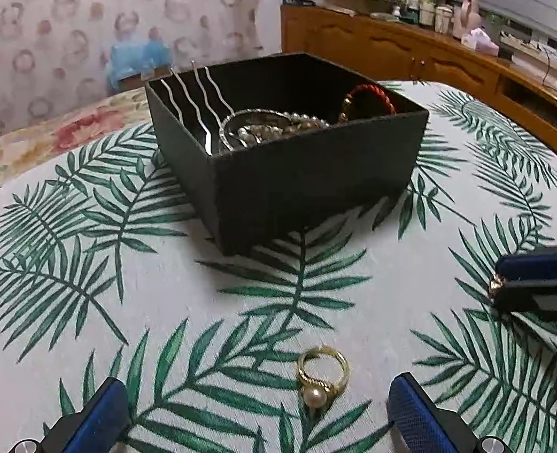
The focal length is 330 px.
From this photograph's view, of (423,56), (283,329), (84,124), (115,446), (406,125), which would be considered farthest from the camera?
(423,56)

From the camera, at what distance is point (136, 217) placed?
0.588ft

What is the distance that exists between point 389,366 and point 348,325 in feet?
0.082

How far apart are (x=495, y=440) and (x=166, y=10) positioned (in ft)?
7.122

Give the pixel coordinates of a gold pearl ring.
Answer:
[322,377]

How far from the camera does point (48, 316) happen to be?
0.129m

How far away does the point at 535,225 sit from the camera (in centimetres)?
19.0

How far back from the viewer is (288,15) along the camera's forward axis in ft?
6.224

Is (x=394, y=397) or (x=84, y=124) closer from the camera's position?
(x=394, y=397)

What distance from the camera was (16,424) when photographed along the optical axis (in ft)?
0.287

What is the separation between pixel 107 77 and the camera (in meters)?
1.639

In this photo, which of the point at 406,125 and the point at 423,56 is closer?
the point at 406,125

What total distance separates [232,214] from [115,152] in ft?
0.507

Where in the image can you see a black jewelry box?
(291, 147)

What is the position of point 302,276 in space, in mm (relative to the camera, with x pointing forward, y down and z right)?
(149, 23, 11)

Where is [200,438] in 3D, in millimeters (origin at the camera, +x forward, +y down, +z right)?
(95, 73, -27)

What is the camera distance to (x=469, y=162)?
0.787 feet

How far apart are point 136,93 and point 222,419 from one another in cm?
130.3

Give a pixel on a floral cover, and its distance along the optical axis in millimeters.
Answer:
(45, 141), 911 millimeters

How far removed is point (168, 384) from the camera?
11.0 centimetres

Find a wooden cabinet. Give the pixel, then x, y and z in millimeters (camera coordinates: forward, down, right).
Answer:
(446,56), at (1136, -755, 708)
